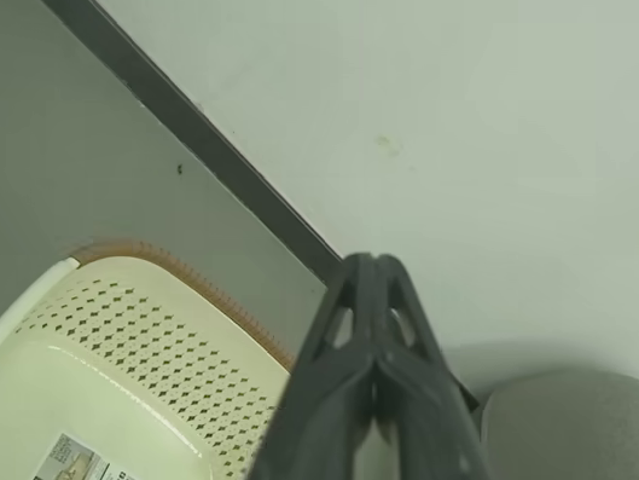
Comparing how far the spot at <15, 7> and the spot at <191, 279> are from the camera, the nearer is the spot at <191, 279>.
The depth gap between the spot at <475, 30> and the farther spot at <73, 33> is 11.0 centimetres.
From where the picture was taken, the spot at <448, 189> is about 64.4 centimetres away.
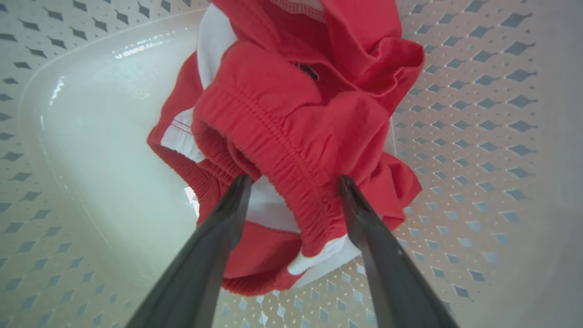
From where the picture was taken, the spot at <112, 95> is about 14.2 centimetres away.
